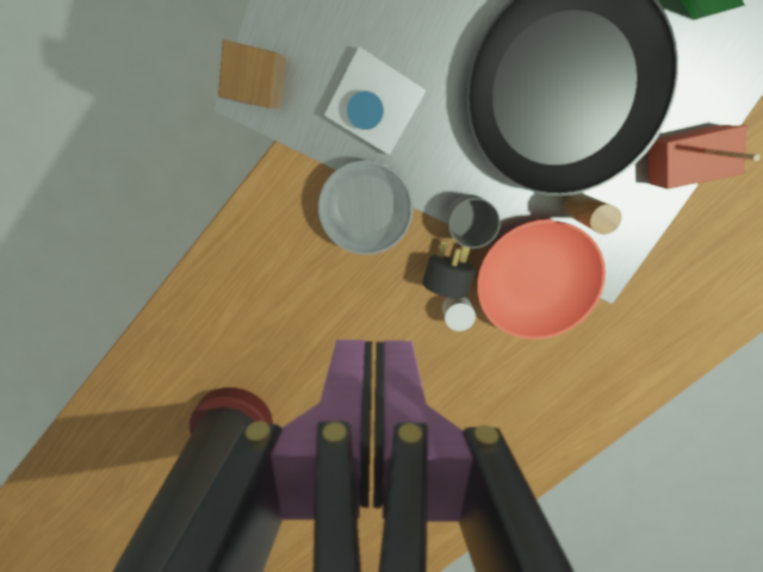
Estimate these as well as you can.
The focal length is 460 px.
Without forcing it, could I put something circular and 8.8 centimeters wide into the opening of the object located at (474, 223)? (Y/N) N.
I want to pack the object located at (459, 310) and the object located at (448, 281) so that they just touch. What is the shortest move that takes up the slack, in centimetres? 0.8 centimeters.
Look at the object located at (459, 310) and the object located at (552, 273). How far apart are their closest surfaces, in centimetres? 0.9 centimeters.
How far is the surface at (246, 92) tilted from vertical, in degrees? 90 degrees.
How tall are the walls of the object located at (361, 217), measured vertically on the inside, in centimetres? 2.2 centimeters.
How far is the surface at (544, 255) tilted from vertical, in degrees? 90 degrees.
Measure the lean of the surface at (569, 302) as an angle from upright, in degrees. 56 degrees.
